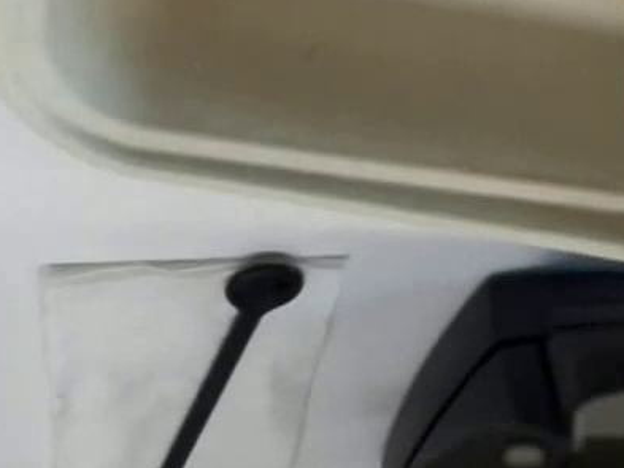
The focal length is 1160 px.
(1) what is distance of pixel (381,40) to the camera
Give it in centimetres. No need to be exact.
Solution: 24 cm.
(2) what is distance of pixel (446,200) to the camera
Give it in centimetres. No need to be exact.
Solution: 24 cm.
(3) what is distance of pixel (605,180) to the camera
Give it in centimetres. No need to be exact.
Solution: 24 cm.
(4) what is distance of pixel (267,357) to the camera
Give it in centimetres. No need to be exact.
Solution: 37 cm.
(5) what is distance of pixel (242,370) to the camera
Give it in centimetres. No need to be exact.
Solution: 38 cm.
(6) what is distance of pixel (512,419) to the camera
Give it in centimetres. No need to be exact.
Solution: 33 cm.
